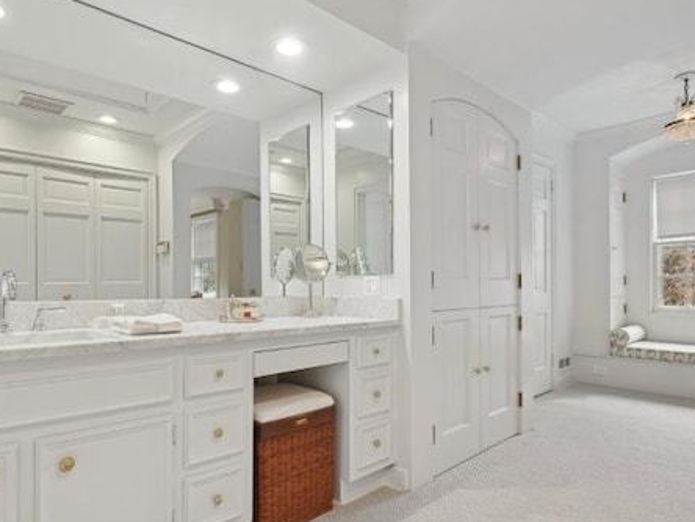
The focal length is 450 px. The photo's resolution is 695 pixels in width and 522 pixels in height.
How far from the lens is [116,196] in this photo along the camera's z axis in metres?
2.18

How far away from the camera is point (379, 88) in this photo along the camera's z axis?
2631 mm

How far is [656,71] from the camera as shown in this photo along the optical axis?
3.64 meters

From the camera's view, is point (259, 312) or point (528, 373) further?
point (528, 373)

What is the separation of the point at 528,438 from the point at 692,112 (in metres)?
2.76

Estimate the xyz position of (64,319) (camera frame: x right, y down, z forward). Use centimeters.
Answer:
(-126, 26, 195)

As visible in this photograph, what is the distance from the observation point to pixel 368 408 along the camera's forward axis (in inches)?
91.4

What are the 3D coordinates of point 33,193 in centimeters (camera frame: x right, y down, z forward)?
(-139, -30, 196)

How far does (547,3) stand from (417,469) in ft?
8.01

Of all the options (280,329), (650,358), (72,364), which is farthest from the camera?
(650,358)

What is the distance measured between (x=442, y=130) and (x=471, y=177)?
1.30ft

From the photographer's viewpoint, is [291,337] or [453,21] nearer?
[291,337]

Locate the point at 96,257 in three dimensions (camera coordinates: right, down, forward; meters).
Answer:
(-1.19, -0.01, 2.09)

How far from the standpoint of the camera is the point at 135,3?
6.29ft

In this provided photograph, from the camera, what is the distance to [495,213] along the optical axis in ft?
10.3

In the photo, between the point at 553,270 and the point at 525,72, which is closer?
the point at 525,72

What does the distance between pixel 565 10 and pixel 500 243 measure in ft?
4.62

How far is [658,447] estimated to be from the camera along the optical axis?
121 inches

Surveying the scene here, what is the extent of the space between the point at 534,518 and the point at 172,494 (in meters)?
1.64

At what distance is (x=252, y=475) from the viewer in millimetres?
1883

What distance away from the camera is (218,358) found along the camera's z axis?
68.7 inches

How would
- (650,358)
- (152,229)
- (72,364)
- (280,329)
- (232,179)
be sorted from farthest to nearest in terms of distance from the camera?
1. (650,358)
2. (232,179)
3. (152,229)
4. (280,329)
5. (72,364)

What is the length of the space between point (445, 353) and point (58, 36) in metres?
2.53
